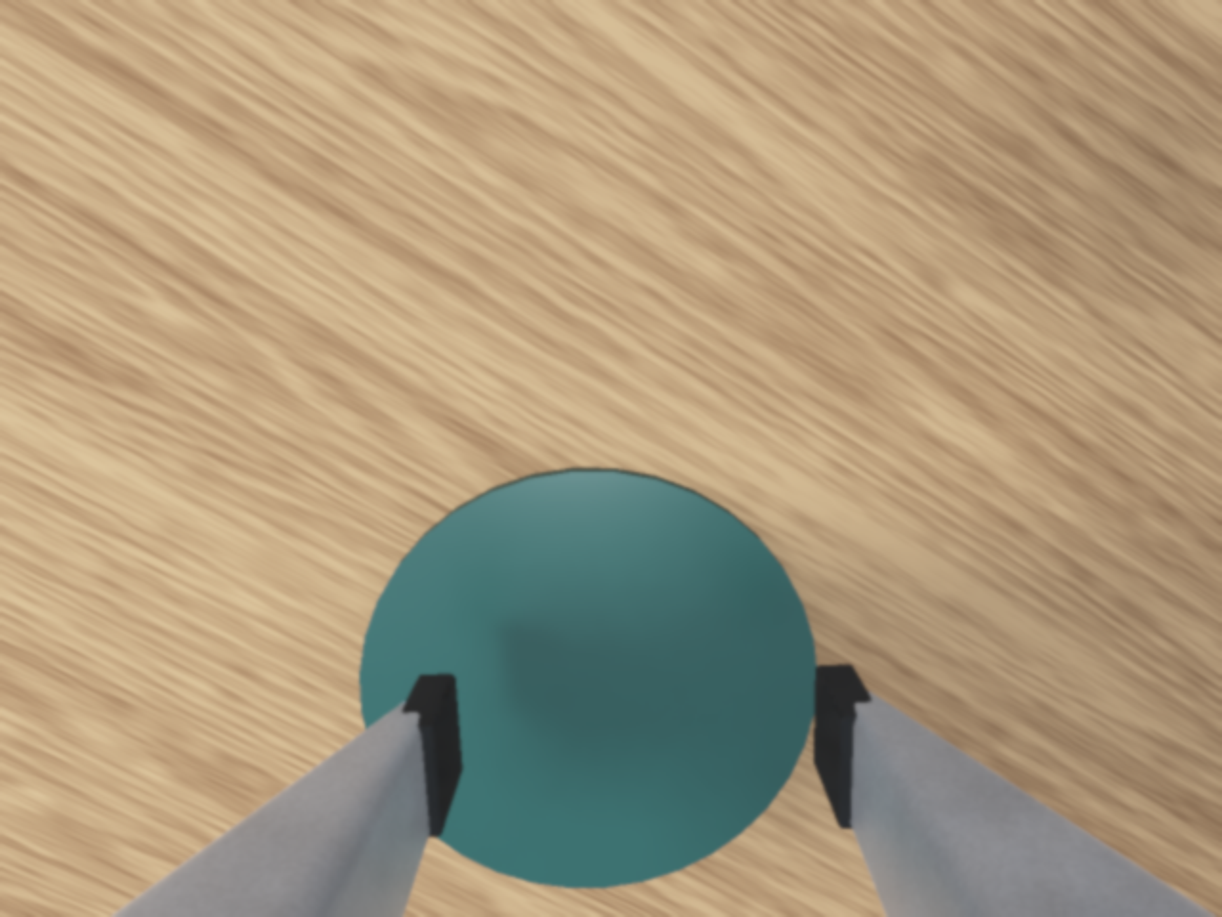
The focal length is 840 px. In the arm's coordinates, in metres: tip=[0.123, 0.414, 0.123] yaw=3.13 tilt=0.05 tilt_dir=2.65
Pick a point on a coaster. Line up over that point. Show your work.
Coaster: at (600, 673)
Going straight down, the gripper lands at: (627, 645)
Gap right in the image ≈ -0.006 m
Gap up in the image ≈ -0.006 m
Image right, in the arm's axes = (cos(yaw), sin(yaw)) = (cos(3.13), sin(3.13)) = (-1.000, 0.012)
Image up, in the arm's axes = (-sin(yaw), cos(yaw)) = (-0.012, -1.000)
Move = gap right * image right + gap up * image up = -0.006 * (-1.000, 0.012) + (-0.006) * (-0.012, -1.000) = (0.006, 0.006) m
Goal = tip + move = (0.123, 0.414) + (0.006, 0.006) = (0.129, 0.420) m
Distance to move = sqrt(0.006^2 + 0.006^2) = 0.008 m
Lined up to begin with (within 0.02 m)? 0.008 < 0.02, so yes
